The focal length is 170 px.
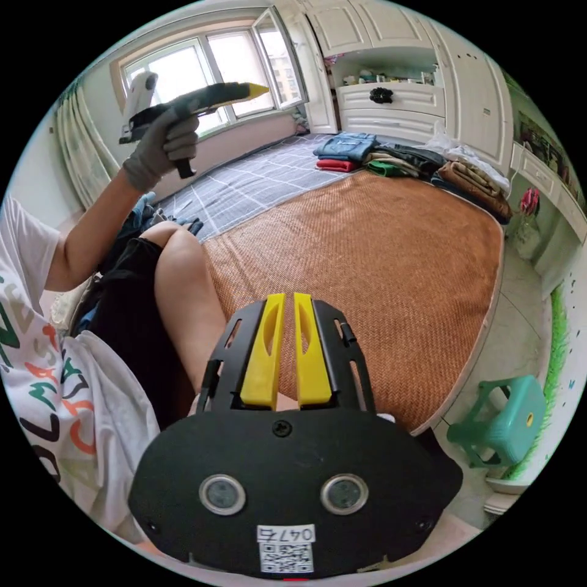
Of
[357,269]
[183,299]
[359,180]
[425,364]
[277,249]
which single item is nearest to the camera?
[425,364]

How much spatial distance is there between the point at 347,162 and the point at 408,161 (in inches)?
10.86

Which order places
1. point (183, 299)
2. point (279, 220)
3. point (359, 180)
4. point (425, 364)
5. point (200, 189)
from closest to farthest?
point (425, 364)
point (183, 299)
point (279, 220)
point (359, 180)
point (200, 189)

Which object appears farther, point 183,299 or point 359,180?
point 359,180

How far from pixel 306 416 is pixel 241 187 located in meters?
0.97

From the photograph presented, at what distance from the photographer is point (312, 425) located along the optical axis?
0.04 meters

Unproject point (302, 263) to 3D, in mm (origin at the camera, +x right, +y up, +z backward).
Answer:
(14, 67, -338)

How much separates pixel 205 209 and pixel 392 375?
90.8 cm

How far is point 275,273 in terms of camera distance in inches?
13.29

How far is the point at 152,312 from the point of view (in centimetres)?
22.3

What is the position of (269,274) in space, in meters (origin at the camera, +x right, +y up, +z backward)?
(-0.051, 0.045, -0.339)

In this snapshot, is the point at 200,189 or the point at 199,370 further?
the point at 200,189

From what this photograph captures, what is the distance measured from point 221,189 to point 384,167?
843mm

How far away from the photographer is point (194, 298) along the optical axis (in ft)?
0.83

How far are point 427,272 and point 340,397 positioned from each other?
32.7 cm

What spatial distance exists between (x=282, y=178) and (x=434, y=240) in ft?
2.37

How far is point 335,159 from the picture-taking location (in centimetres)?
64.3

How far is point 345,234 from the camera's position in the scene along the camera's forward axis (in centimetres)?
37.4

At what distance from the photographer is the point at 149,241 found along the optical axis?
25.1cm

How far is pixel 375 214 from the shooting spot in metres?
0.40

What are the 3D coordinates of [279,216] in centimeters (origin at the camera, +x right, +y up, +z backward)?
(-4.8, 24.3, -48.2)

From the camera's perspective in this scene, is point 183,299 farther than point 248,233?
No

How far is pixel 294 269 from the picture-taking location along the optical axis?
1.094 feet
